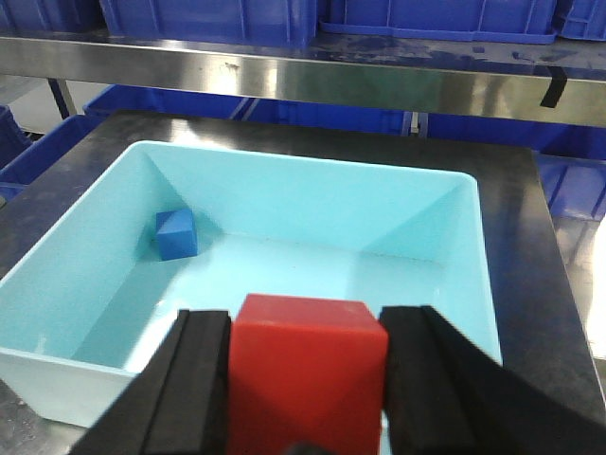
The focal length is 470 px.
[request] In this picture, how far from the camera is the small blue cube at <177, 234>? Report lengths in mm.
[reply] 446
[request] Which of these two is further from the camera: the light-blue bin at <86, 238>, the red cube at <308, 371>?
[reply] light-blue bin
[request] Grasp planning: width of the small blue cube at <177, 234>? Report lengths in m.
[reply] 0.037
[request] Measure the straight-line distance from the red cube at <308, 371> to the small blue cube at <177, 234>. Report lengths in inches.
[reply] 14.5
